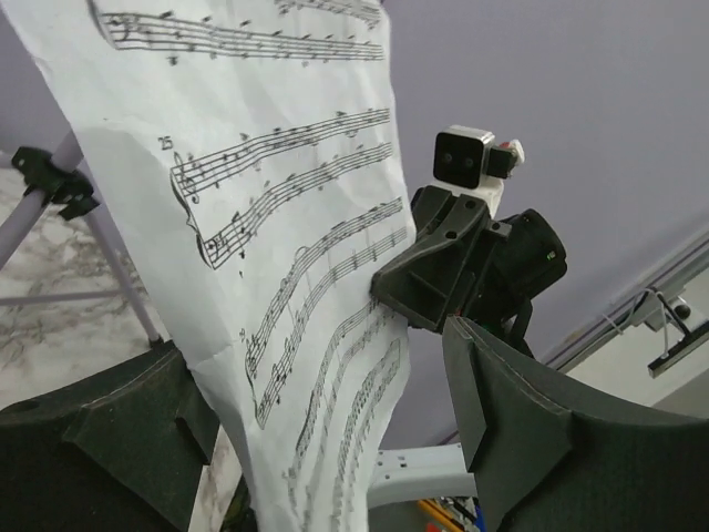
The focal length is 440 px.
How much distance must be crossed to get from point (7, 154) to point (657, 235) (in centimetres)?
108.7

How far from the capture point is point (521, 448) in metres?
0.084

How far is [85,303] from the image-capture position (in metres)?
0.606

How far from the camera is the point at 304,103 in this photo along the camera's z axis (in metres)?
0.156

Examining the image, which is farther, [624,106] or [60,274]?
[624,106]

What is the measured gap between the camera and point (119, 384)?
86 millimetres

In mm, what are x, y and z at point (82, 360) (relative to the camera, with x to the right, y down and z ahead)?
(-344, 112, 537)

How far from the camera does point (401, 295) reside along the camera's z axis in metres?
0.271

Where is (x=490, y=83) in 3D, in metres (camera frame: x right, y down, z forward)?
(0.200, -0.285, 0.655)

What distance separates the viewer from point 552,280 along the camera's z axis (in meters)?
0.398

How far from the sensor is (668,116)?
0.662m

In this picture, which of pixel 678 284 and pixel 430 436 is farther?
pixel 430 436

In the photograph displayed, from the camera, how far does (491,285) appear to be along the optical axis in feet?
1.286

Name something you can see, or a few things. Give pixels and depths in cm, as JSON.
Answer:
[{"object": "page", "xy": [278, 245], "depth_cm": 14.2}, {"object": "tripod legs", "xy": [101, 233], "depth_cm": 44.5}]

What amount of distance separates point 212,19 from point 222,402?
99 mm

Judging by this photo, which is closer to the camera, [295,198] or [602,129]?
[295,198]

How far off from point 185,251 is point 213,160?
0.083 ft

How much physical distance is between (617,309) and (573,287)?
0.080 m
